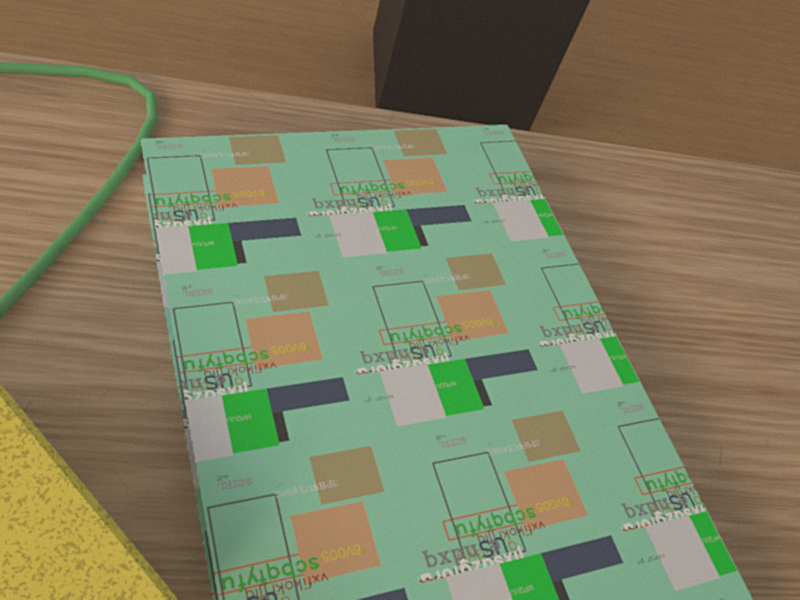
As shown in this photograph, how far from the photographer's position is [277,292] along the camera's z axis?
231 millimetres

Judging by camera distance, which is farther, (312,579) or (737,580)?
(737,580)

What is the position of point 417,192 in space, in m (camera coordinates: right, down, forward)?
(0.006, -0.036, 0.269)

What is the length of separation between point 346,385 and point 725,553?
11.2 centimetres

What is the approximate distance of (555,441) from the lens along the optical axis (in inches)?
8.77

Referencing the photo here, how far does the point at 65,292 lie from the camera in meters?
0.236

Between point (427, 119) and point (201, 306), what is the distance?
139 mm

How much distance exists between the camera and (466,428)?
0.718 feet

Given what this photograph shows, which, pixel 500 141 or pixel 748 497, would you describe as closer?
pixel 748 497

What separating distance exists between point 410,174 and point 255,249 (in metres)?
0.065

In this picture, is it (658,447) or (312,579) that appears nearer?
(312,579)

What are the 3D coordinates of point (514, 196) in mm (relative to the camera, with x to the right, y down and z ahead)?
(40, -36, 278)

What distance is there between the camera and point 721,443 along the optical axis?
10.12 inches

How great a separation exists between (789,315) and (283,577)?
0.710ft

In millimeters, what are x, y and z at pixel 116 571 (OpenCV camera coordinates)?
(-56, 54, 158)

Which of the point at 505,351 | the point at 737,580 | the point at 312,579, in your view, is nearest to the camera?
the point at 312,579

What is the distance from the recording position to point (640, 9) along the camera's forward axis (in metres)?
2.096

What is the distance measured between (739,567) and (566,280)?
100 millimetres

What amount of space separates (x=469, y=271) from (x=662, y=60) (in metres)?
1.923

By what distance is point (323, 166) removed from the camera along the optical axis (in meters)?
0.266

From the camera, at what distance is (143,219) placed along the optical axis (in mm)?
258

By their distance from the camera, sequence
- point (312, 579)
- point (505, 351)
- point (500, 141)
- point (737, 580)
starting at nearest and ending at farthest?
point (312, 579), point (737, 580), point (505, 351), point (500, 141)

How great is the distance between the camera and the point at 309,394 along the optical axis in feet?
0.702
